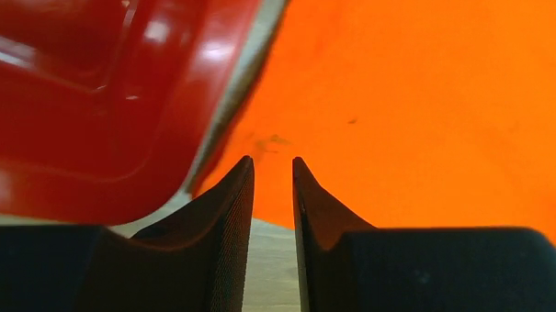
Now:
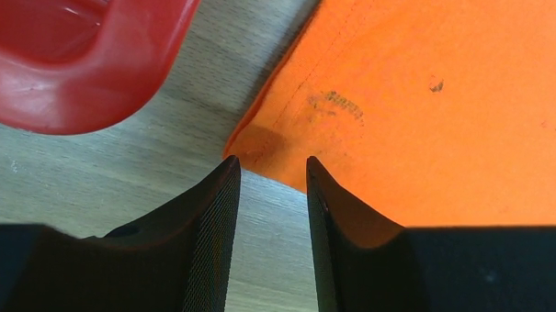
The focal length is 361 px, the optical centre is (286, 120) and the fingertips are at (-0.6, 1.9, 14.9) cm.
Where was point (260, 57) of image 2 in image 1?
[218, 115]
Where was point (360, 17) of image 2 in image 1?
[293, 76]
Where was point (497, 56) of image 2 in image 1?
[393, 92]
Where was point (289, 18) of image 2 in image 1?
[236, 82]
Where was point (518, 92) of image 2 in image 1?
[410, 116]
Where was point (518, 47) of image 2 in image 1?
[407, 84]
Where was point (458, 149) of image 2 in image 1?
[371, 164]
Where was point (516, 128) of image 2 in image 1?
[411, 143]
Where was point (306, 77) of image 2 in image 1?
[255, 125]
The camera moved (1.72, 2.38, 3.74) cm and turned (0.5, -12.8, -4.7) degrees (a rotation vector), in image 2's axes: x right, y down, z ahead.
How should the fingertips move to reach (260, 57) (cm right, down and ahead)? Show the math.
Same point in image 1: (218, 115)
Lens distortion: small
Without the rotation = (218, 115) rotated by (-0.5, 12.8, 4.7) degrees = (300, 116)
Disparity in y = 116 - 57 = 59 px
Pixels from centre = 116 - 120 = -4 px
Depth = (focal length * move down - pixels from centre * move ahead) / disparity = (361 * 2.38 - (-4) * 3.74) / 59 = (859.18 - (-14.96)) / 59 = 874.14 / 59 = 14.8 cm
Right of the camera = (x - centre x) * depth / focal length = (260 - 286) * 14.8 / 361 = -1.1 cm
Down from the camera = (y - centre y) * depth / focal length = (57 - 120) * 14.8 / 361 = -2.6 cm
Offset = (right, down, depth) - fingertips = (-1.1, -2.6, 14.8) - (-0.6, 1.9, 14.9) = (-0.5, -4.5, -0.1) cm
If I closed now, would that point be between the fingertips? no
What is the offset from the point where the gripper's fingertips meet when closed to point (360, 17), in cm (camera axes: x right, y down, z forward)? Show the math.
Same point in image 1: (293, 76)
Lens distortion: small
Without the rotation = (293, 76) rotated by (-0.5, 12.8, 4.7) degrees = (379, 82)
Disparity in y = 82 - 17 = 65 px
Pixels from centre = 82 - 120 = -38 px
Depth = (focal length * move down - pixels from centre * move ahead) / disparity = (361 * 2.38 - (-38) * 3.74) / 65 = (859.18 - (-142.12)) / 65 = 1001.3 / 65 = 15.4 cm
Right of the camera = (x - centre x) * depth / focal length = (360 - 286) * 15.4 / 361 = 3.2 cm
Down from the camera = (y - centre y) * depth / focal length = (17 - 120) * 15.4 / 361 = -4.4 cm
Offset = (right, down, depth) - fingertips = (3.2, -4.4, 15.4) - (-0.6, 1.9, 14.9) = (3.8, -6.3, 0.5) cm
If I closed now, would that point be between the fingertips? no
